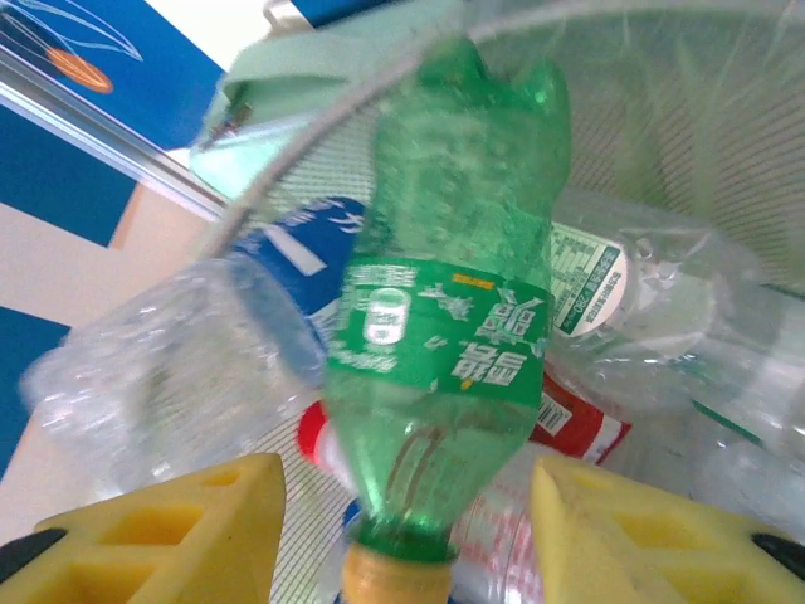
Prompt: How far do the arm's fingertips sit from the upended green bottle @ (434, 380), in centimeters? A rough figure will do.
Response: Around 3 cm.

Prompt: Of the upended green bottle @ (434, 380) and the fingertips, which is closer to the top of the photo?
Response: The upended green bottle @ (434, 380).

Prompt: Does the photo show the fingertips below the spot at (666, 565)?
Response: No.

